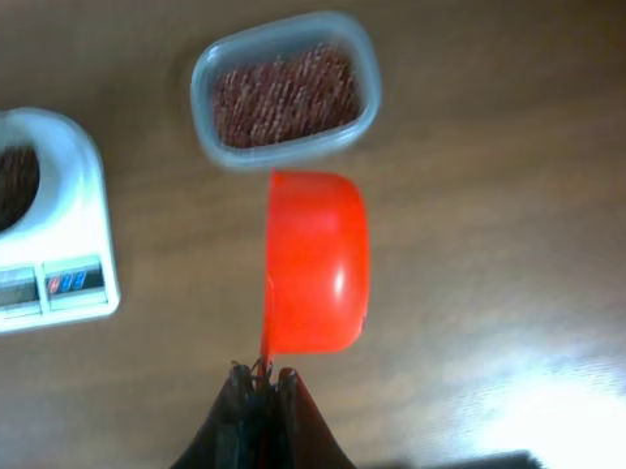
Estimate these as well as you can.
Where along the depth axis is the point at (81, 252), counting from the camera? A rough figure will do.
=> 16in
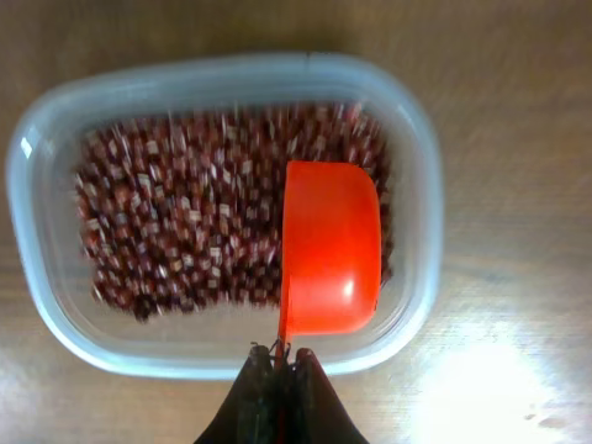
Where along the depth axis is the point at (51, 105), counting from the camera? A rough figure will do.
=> 6in
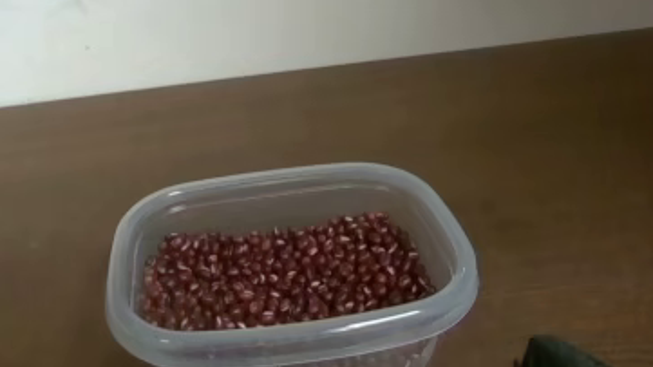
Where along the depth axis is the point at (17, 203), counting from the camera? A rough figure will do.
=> 17in
